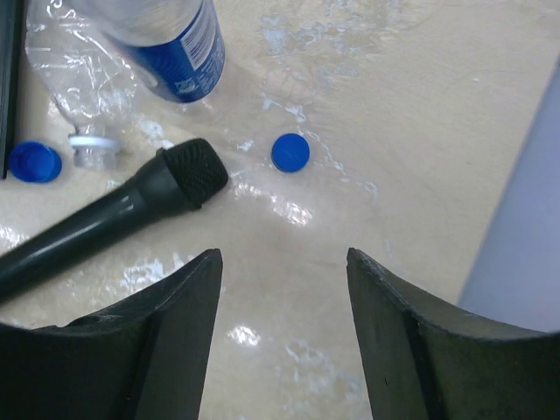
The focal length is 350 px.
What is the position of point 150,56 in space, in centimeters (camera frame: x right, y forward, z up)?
(-5.6, 14.0, 6.5)

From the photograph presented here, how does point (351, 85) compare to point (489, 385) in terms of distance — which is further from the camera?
point (351, 85)

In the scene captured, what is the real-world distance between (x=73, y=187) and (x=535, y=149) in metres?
0.39

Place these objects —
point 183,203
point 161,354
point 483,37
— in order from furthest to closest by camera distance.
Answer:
point 483,37 > point 183,203 > point 161,354

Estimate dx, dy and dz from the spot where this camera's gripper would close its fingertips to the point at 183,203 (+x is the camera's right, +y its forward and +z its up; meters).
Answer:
(-0.068, 0.080, 0.026)

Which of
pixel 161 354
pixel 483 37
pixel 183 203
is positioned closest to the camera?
pixel 161 354

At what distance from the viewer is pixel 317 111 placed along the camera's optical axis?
278mm

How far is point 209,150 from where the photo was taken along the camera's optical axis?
0.23 metres

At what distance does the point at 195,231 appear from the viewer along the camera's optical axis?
0.27 meters

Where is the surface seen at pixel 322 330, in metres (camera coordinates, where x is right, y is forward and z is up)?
(0.029, 0.283, -0.095)

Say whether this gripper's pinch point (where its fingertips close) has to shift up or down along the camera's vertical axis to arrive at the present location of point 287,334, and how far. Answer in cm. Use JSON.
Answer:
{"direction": "down", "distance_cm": 7.9}

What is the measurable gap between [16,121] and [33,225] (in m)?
0.08

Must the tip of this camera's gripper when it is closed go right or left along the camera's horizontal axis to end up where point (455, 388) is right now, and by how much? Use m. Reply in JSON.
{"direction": "right", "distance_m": 0.030}

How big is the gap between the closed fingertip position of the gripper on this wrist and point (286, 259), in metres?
0.13

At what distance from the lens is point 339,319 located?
0.931ft

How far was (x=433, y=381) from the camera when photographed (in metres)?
0.06

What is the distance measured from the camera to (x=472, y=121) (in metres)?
0.29

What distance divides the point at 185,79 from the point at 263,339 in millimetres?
202

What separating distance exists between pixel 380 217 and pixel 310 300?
0.09 m

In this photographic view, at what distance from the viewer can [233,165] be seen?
27.2 cm

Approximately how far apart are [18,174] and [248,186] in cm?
16.5

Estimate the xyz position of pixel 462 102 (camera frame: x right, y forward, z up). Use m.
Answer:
(0.150, 0.291, 0.096)

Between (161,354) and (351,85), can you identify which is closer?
(161,354)

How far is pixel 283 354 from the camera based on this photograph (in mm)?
280

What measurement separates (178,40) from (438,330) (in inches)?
5.32

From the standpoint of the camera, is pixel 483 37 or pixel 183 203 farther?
pixel 483 37

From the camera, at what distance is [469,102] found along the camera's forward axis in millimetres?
292
